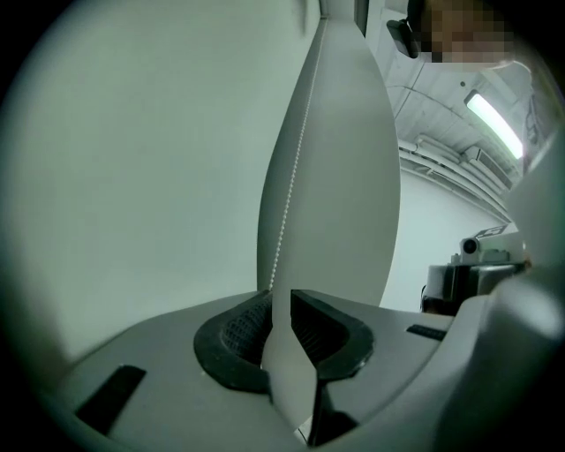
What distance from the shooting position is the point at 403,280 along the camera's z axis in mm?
1349

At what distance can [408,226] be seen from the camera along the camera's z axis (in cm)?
143.7

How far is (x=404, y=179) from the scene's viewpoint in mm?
1503

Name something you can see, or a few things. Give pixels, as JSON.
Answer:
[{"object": "chain", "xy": [291, 184]}]
